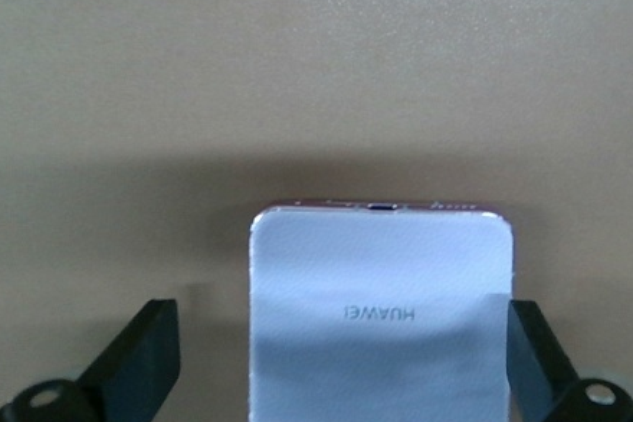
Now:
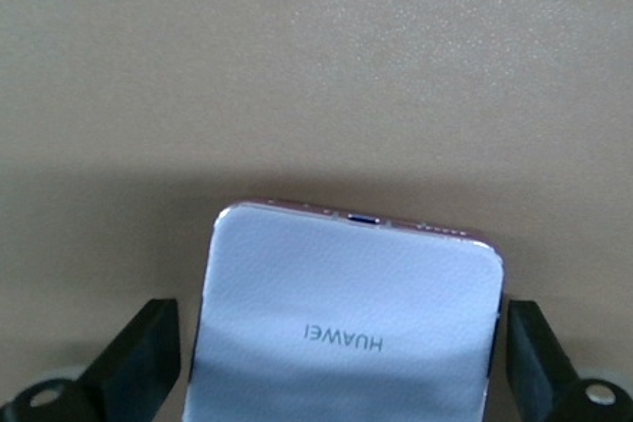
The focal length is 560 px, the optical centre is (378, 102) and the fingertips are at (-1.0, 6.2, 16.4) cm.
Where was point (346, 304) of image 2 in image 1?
[377, 283]
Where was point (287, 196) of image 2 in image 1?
[309, 193]
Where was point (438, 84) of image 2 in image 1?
[430, 79]
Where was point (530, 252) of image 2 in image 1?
[534, 217]
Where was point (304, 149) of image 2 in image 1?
[318, 150]
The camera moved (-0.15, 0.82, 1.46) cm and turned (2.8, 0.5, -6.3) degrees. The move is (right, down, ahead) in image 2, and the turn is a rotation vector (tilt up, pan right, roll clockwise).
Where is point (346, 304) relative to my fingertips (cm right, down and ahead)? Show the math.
Same point in image 1: (377, 283)
Lens distortion: small, but the shift is too small to rely on once the turn is undone
Estimated depth ≈ 13.7 cm
Right of the camera = (x - centre x) × depth / focal length = (346 - 378) × 13.7 / 560 = -0.8 cm
Down from the camera = (y - centre y) × depth / focal length = (304 - 102) × 13.7 / 560 = 4.9 cm
From the fingertips = (right, down, depth) - fingertips = (-0.8, 4.9, 13.7) - (-1.0, 6.2, 16.4) = (0.2, -1.3, -2.7) cm
Would the fingertips close on that exact spot? maybe
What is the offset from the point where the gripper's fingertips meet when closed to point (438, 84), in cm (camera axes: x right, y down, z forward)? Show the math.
Same point in image 1: (430, 79)
Lens distortion: small
Without the rotation = (430, 79) rotated by (-2.8, -0.5, 6.3) degrees = (426, 112)
Parallax in y = 112 - 84 = 28 px
Pixels from centre = 112 - 102 = 10 px
Depth = (focal length × move down - pixels from centre × move ahead) / parallax = (560 × 0.82 - 10 × 1.46) / 28 = (459.2 - 14.6) / 28 = 444.6 / 28 = 15.9 cm
Right of the camera = (x - centre x) × depth / focal length = (438 - 378) × 15.9 / 560 = 1.7 cm
Down from the camera = (y - centre y) × depth / focal length = (84 - 102) × 15.9 / 560 = -0.5 cm
From the fingertips = (right, down, depth) - fingertips = (1.7, -0.5, 15.9) - (-1.0, 6.2, 16.4) = (2.7, -6.7, -0.5) cm
Would the fingertips close on that exact spot? no
